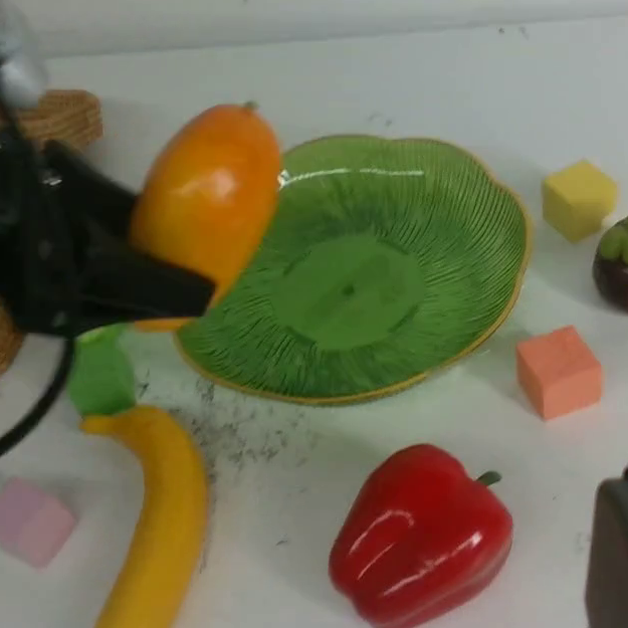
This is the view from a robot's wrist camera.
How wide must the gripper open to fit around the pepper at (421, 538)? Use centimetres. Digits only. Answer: 8.4
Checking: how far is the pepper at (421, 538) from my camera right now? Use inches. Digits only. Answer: 16.9
